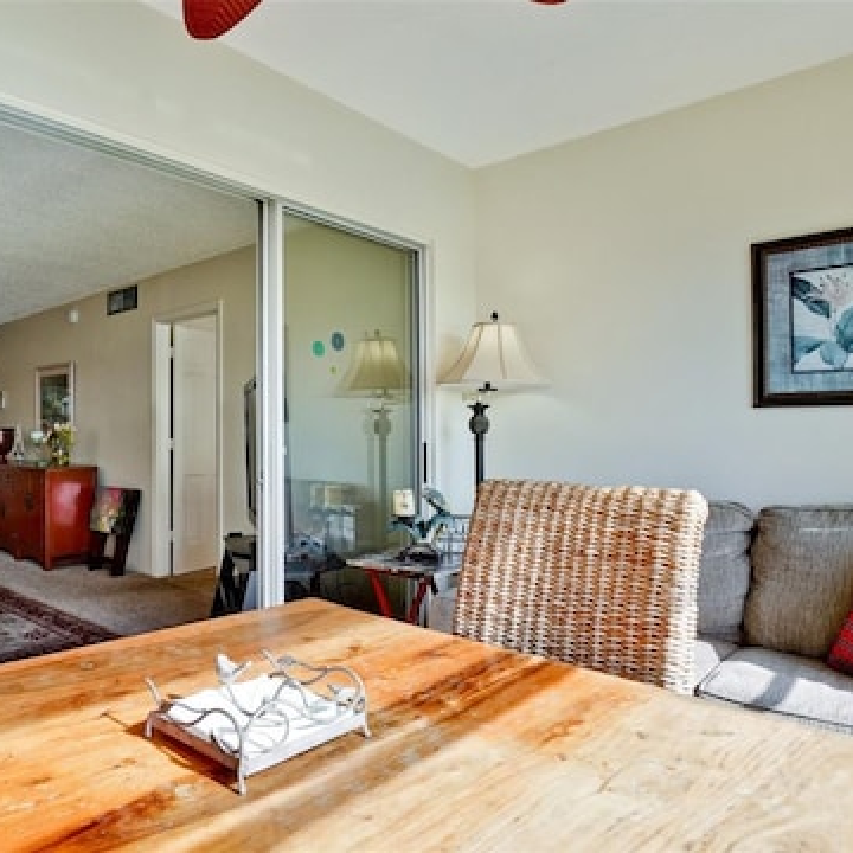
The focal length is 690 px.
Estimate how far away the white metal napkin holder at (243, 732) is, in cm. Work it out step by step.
Endpoints: (148, 738), (341, 665)
Real size ≈ 25.7 cm
Apparent size = sqrt((341 - 148)^2 + (738 - 665)^2) = 206 px
Depth = focal length * real size / apparent size = 690 * 25.7 / 206 = 86.1 cm
